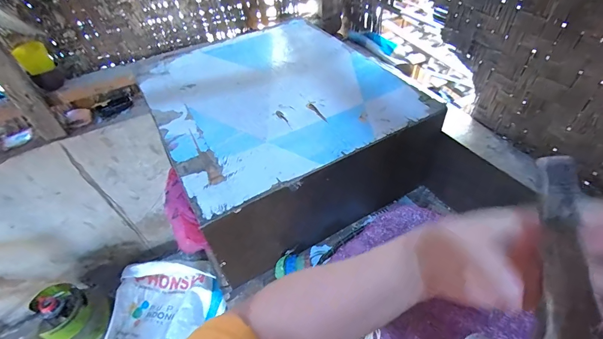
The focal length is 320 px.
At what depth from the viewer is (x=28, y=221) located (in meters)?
1.096

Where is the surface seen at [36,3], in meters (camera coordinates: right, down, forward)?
(-0.713, -0.448, 0.857)

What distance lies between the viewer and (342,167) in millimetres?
571

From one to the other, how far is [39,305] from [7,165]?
19.89 inches

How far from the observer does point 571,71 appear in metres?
0.584

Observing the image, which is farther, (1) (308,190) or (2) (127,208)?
(2) (127,208)

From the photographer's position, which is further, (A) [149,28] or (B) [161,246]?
(B) [161,246]

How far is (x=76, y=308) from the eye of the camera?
113.7 cm

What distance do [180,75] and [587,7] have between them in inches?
32.51

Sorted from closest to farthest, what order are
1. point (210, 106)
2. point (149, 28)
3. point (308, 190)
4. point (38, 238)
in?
1. point (308, 190)
2. point (210, 106)
3. point (149, 28)
4. point (38, 238)

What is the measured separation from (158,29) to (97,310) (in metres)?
1.060

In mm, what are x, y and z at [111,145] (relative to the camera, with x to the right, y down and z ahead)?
(-639, -80, 1068)

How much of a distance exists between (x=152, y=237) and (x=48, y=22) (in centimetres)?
91.1

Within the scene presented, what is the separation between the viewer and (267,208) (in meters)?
0.518

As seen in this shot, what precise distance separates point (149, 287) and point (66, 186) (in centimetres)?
54.7

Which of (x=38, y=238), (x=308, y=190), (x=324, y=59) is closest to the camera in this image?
(x=308, y=190)

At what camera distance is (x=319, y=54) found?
838 millimetres

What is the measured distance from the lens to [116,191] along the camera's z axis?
1217 millimetres

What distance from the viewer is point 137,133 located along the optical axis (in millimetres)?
1083

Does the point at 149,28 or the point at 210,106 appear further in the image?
the point at 149,28

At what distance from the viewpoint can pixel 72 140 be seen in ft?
3.204

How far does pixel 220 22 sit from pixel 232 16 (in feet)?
0.154

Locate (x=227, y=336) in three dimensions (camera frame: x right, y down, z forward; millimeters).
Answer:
(-61, 137, 261)
